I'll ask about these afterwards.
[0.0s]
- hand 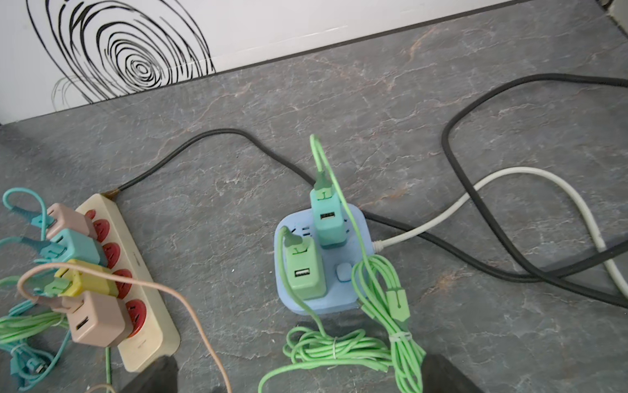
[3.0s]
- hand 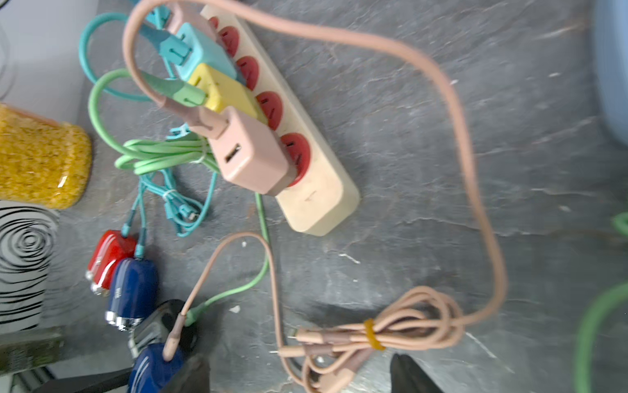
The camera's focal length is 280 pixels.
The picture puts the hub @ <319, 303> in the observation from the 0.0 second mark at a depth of 25 centimetres.
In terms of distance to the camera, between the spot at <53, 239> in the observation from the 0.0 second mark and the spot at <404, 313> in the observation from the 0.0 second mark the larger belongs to the spot at <53, 239> in the observation from the 0.0 second mark.
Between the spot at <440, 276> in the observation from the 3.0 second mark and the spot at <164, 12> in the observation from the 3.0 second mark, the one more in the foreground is the spot at <440, 276> in the observation from the 3.0 second mark.
